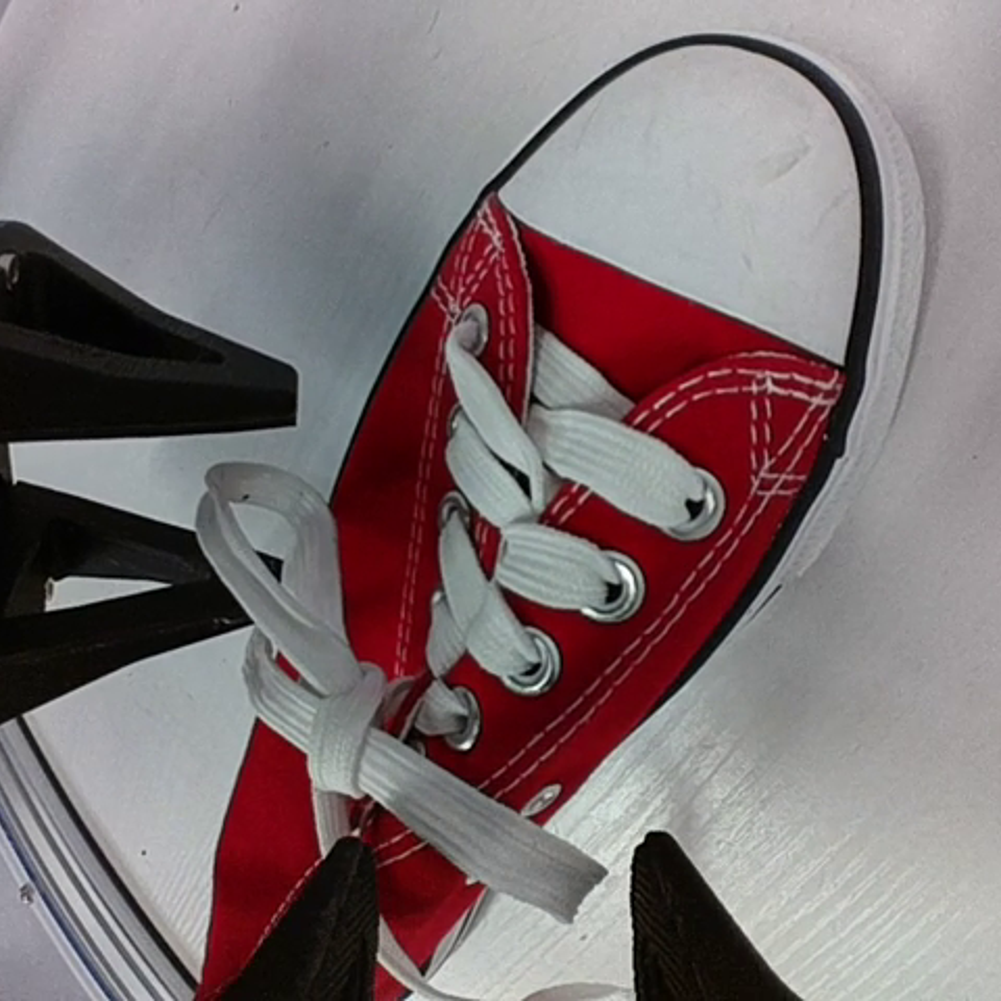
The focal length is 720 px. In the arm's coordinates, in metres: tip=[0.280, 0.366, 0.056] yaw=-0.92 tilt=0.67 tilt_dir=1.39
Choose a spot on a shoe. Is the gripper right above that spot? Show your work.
Shoe: pixel (626, 422)
Where the gripper would land: (521, 861)
Error right in the image ≈ 0.012 m
Error up in the image ≈ 0.062 m
Image right, in the arm's axes = (cos(yaw), sin(yaw)) = (cos(-0.92), sin(-0.92)) = (0.606, -0.796)
Image up, in the arm's axes = (-sin(yaw), cos(yaw)) = (0.796, 0.606)
Move = error right × image right + error up × image up = 0.012 × (0.606, -0.796) + 0.062 × (0.796, 0.606) = (0.057, 0.028) m
New position = tip + move = (0.280, 0.366) + (0.057, 0.028) = (0.337, 0.394) m
Length of the move = √(0.057² + 0.028²) = 0.064 m
Lined up (within 0.02 m)? 0.064 ≥ 0.02, so no
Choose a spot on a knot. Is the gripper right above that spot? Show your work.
Knot: pixel (343, 720)
Where the gripper would land: (521, 861)
Error right in the image ≈ -0.029 m
Error up in the image ≈ 0.017 m
Image right, in the arm's axes = (cos(yaw), sin(yaw)) = (cos(-0.92), sin(-0.92)) = (0.606, -0.796)
Image up, in the arm's axes = (-sin(yaw), cos(yaw)) = (0.796, 0.606)
Move = error right × image right + error up × image up = -0.029 × (0.606, -0.796) + 0.017 × (0.796, 0.606) = (-0.004, 0.033) m
New position = tip + move = (0.280, 0.366) + (-0.004, 0.033) = (0.276, 0.399) m
Length of the move = √((-0.004)² + 0.033²) = 0.033 m
Lined up (within 0.02 m)? 0.033 ≥ 0.02, so no
